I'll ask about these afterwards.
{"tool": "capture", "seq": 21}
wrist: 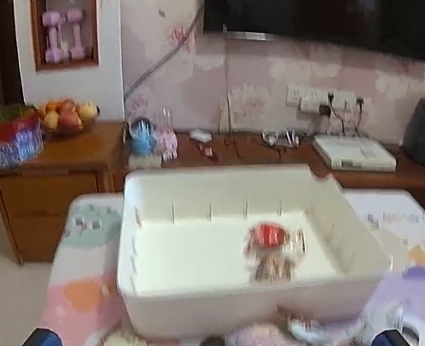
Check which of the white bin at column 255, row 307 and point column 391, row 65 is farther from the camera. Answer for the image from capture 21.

point column 391, row 65

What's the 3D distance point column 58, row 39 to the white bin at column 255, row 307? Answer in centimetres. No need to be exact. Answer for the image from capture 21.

roughly 145cm

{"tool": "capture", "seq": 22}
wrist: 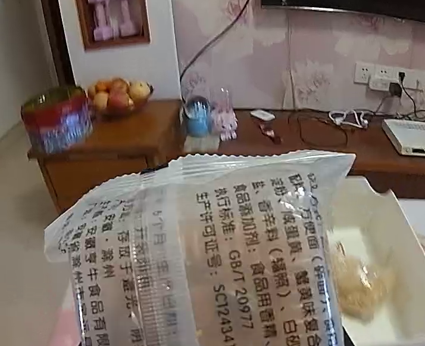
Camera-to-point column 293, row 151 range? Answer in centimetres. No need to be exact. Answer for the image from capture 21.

roughly 155cm

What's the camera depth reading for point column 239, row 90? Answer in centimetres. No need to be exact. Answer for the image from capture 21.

roughly 162cm

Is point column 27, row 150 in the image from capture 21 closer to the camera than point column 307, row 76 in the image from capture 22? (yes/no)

yes

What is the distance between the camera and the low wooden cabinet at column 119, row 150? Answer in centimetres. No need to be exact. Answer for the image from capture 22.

roughly 116cm

